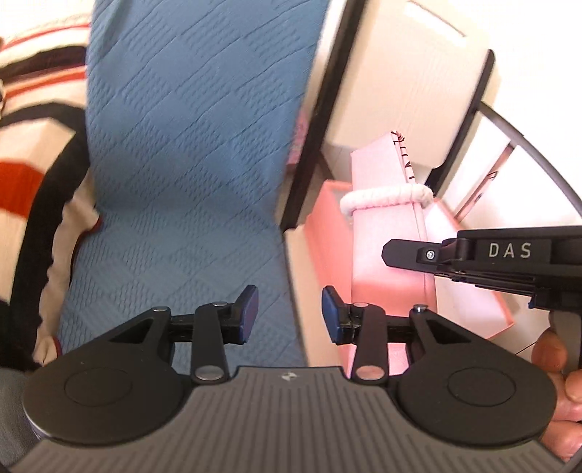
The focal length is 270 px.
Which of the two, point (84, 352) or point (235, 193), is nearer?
point (84, 352)

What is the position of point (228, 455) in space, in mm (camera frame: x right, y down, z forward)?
(-11, 40, 34)

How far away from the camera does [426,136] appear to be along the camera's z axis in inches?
18.97

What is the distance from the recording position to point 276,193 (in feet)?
1.733

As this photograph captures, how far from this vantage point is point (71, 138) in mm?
362

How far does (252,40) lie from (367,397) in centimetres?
43.1

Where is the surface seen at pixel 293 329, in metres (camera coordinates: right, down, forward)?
(0.005, 0.158, 0.400)

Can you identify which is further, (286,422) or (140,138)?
(140,138)

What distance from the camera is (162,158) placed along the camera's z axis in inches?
17.15

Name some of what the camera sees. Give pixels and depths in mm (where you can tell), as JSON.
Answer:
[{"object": "folded pink bag", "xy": [385, 233]}, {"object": "blue bedspread", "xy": [189, 153], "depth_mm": 445}]

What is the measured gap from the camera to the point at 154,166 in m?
0.441

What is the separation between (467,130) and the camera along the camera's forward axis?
0.475m

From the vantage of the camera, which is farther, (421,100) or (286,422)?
(421,100)

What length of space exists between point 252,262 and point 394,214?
336mm

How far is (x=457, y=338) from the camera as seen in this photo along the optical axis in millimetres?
71

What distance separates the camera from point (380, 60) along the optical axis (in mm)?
363

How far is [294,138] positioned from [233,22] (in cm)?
23.2

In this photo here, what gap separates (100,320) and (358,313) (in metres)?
0.393
